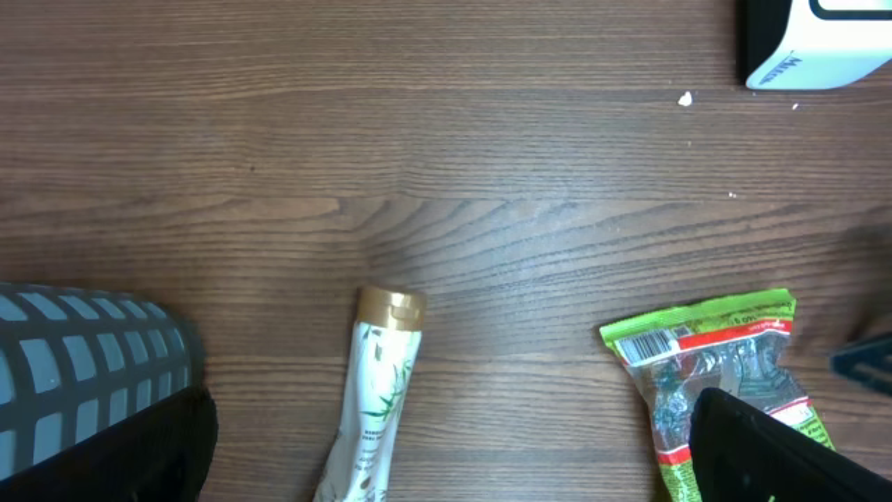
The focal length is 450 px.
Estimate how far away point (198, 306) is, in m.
0.349
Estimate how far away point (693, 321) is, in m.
0.339
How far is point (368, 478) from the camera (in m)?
0.301
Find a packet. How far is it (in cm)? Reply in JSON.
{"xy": [711, 343], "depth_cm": 32.9}
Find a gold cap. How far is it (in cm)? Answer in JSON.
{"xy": [392, 308], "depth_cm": 30.2}
